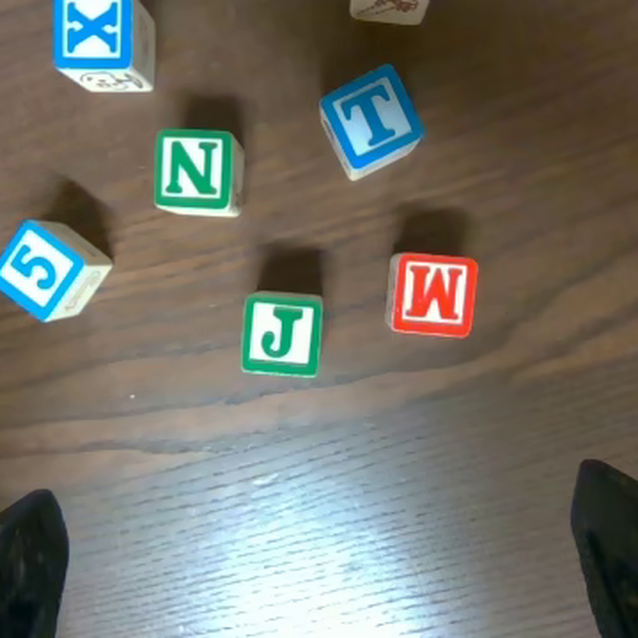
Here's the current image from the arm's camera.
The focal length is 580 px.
If a gradient fades the image to black at its bottom edge, which of the green-edged cube at (280, 312) or the blue-framed cube at (371, 123) would be dimmed more?
the green-edged cube
If the photo were a map with north at the top, would the green-edged cube at (280, 312) be north of the blue-framed cube at (371, 123)?
no
